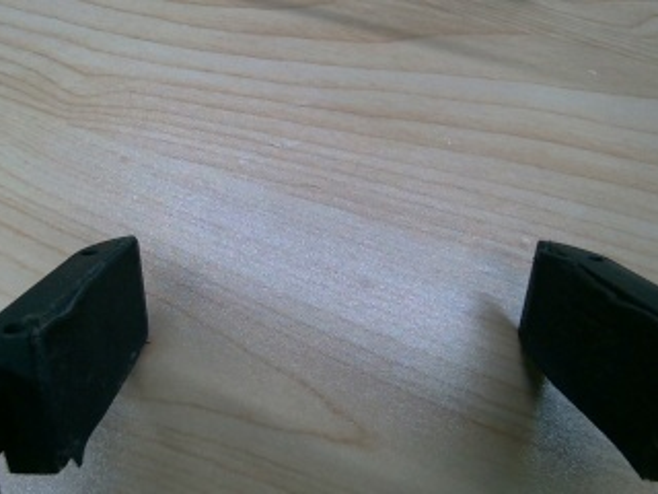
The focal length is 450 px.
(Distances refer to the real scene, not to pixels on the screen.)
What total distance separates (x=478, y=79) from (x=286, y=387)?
10.7 centimetres

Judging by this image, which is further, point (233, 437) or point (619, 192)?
point (619, 192)

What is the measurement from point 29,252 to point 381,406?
3.59 inches

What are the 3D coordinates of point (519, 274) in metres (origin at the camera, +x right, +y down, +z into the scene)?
(0.045, 0.007, 0.111)

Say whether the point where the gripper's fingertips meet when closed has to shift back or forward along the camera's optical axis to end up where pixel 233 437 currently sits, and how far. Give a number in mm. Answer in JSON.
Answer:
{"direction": "back", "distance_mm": 23}

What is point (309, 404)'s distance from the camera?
0.309 ft

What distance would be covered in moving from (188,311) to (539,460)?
80 millimetres

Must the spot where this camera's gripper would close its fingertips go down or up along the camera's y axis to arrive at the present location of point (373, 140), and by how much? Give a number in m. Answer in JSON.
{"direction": "up", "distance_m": 0.036}

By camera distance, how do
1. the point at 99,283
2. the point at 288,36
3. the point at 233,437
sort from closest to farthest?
the point at 99,283 → the point at 233,437 → the point at 288,36

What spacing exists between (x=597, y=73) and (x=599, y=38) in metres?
0.017

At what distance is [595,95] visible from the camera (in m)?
0.139

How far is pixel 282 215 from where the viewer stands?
11.4 cm

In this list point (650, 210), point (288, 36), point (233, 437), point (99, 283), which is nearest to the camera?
point (99, 283)

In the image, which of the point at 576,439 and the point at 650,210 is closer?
the point at 576,439

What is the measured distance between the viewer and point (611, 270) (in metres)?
0.079

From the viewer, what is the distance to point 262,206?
0.115 metres

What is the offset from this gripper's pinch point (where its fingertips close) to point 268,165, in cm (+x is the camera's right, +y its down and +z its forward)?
(-1.7, -2.8, 0.8)

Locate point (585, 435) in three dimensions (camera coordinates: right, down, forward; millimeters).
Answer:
(53, 39, 96)

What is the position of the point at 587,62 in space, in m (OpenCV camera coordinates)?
(0.080, -0.058, 0.145)

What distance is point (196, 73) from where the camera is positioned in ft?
0.439

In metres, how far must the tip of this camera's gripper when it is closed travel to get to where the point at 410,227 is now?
0.023

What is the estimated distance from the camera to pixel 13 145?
4.65 inches

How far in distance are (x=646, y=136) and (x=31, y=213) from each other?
6.68 inches

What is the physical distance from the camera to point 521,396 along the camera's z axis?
98mm

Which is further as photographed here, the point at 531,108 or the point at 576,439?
the point at 531,108

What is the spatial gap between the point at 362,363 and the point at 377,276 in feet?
0.069

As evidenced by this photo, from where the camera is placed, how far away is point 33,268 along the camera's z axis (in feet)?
0.337
